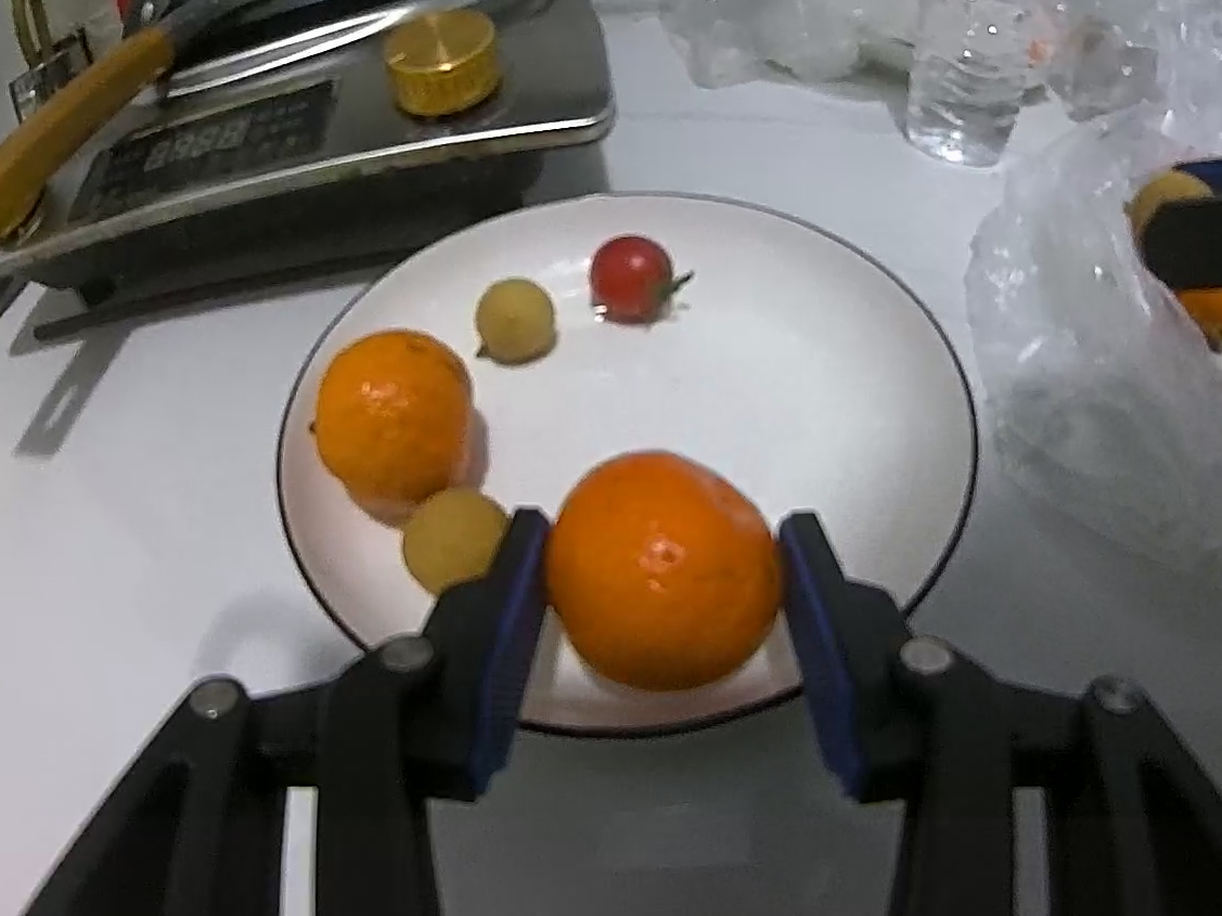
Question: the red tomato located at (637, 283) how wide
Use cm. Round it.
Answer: 3 centimetres.

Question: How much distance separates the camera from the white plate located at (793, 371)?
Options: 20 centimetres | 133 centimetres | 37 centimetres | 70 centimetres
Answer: 20 centimetres

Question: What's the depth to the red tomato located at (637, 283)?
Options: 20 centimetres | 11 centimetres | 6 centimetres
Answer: 20 centimetres

